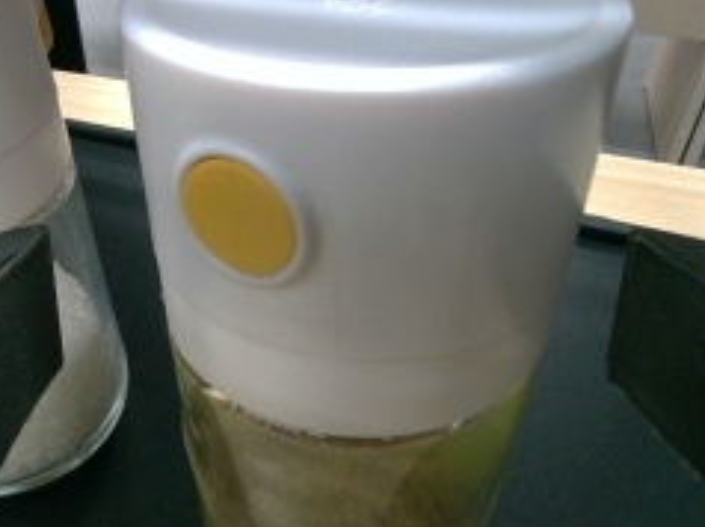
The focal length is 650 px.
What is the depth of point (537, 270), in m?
0.074
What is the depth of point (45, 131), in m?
0.124
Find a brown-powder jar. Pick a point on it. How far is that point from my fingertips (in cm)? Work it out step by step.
Where the fingertips would meet: pixel (325, 248), depth: about 11.2 cm
Brown-powder jar: pixel (374, 152), depth: about 5.9 cm
Ahead = object depth - fingertip depth = 5.9 - 11.2 = -5.3 cm
Right of the fingertips: about 0.0 cm
Down from the fingertips: about -1.2 cm
Total distance = sqrt(ahead^2 + right^2 + down^2) = sqrt((-5.3)^2 + 0.0^2 + (-1.2)^2) = 5.4 cm
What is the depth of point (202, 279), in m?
0.076
